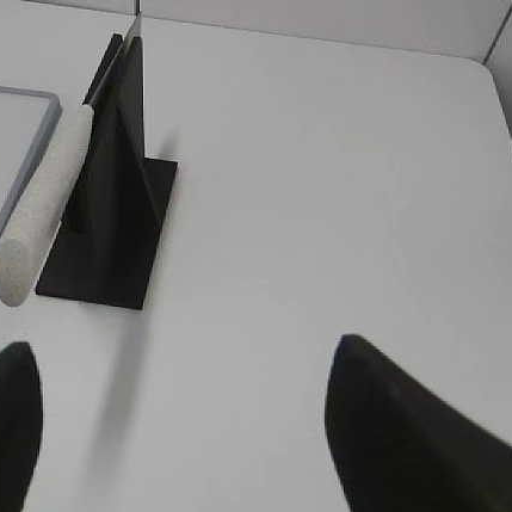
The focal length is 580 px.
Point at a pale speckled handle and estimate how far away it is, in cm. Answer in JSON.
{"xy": [26, 239], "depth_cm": 25.8}
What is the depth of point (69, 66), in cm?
59.7
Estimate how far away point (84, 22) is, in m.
0.650
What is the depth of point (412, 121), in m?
0.570
